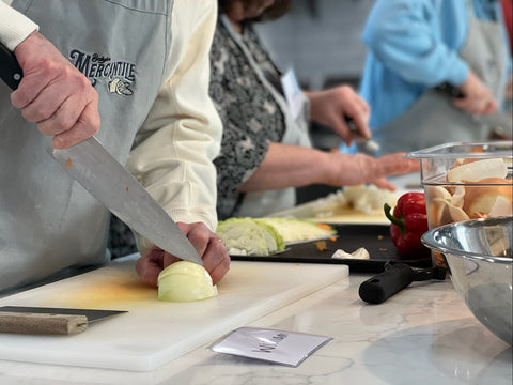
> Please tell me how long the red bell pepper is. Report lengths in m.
0.09 m
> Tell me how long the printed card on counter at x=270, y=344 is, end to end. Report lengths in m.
0.11 m
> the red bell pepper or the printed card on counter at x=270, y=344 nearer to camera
the printed card on counter
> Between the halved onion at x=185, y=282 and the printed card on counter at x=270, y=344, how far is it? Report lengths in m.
0.19 m
